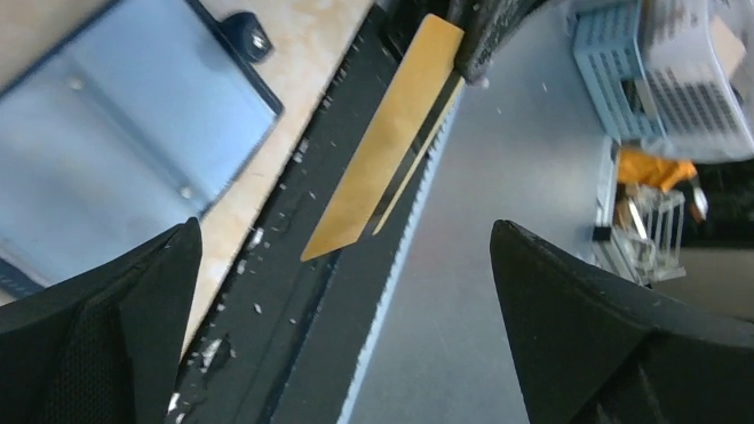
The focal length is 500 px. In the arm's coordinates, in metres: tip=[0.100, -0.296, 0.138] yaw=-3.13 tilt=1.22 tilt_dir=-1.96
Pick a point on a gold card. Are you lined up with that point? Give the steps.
Gold card: pixel (426, 86)
Spot straight below the gripper: (152, 241)
Error right in the picture ≈ 0.021 m
Error up in the picture ≈ 0.048 m
Picture right, in the arm's axes = (cos(yaw), sin(yaw)) = (cos(-3.13), sin(-3.13)) = (-1.000, -0.012)
Picture up, in the arm's axes = (-sin(yaw), cos(yaw)) = (0.012, -1.000)
Move = error right * picture right + error up * picture up = 0.021 * (-1.000, -0.012) + 0.048 * (0.012, -1.000) = (-0.020, -0.048) m
Goal = tip + move = (0.100, -0.296) + (-0.020, -0.048) = (0.080, -0.344) m
Distance to move = sqrt((-0.020)^2 + (-0.048)^2) = 0.052 m
Lined up (within 0.02 m)? 0.052 >= 0.02, so no
